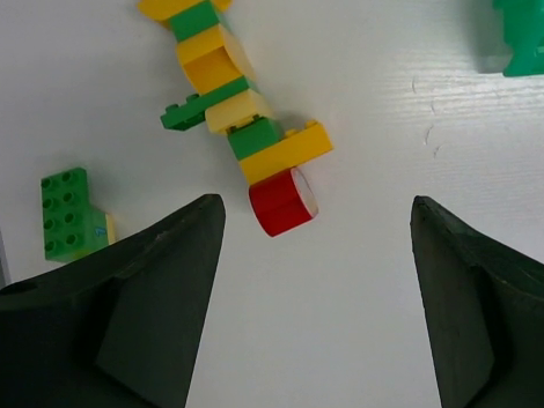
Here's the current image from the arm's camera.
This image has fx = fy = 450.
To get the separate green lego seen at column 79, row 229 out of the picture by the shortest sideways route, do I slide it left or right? left
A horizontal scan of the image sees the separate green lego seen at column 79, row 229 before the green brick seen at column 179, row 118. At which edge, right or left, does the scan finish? right
